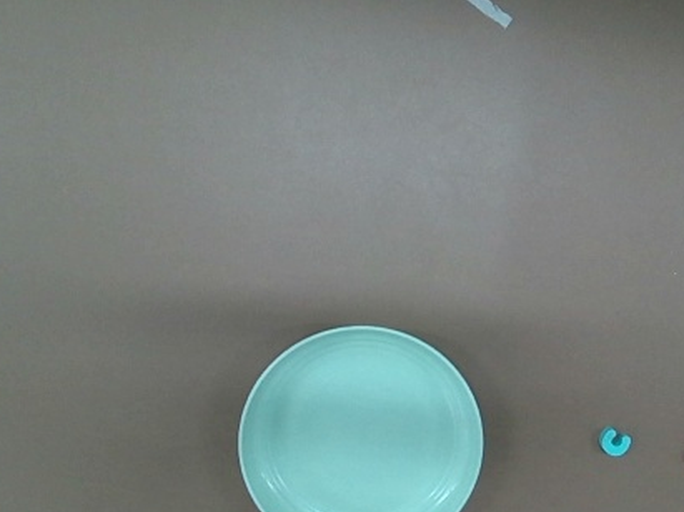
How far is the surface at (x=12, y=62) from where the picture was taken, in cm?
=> About 53.4 centimeters
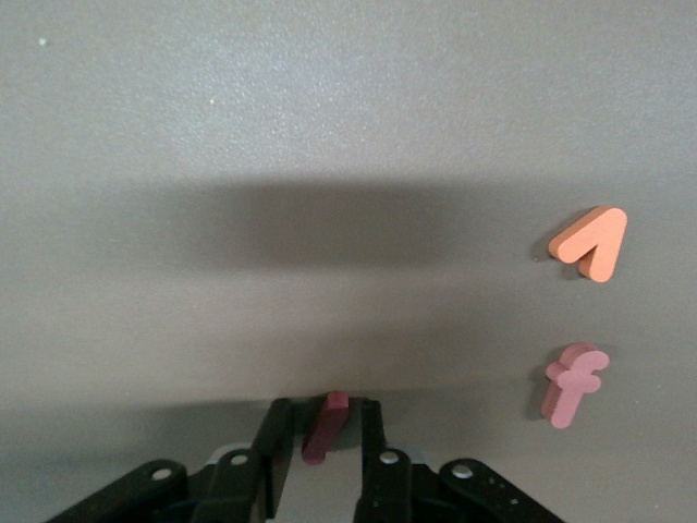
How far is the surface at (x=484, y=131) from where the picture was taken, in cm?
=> About 13.5 centimeters
